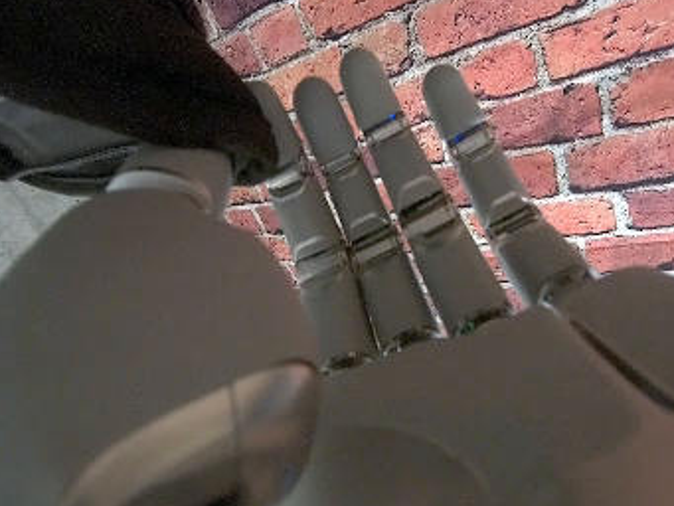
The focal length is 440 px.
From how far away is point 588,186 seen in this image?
0.548m

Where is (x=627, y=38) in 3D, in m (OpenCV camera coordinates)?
(0.307, -0.208, 0.442)

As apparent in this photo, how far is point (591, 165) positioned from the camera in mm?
530

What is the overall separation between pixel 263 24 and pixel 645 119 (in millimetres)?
506

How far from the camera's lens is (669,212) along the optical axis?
0.521 m

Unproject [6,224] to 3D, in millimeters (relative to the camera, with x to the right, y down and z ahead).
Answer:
(-601, -50, 826)

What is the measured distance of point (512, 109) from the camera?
21.25 inches

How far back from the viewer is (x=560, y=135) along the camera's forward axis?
20.89 inches

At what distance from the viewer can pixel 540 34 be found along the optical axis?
47.5cm

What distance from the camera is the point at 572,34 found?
1.517ft

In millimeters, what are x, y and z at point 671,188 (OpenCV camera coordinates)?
(397, -71, 504)

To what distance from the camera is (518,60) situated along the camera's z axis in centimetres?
50.1

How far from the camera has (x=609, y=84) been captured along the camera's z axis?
474 millimetres
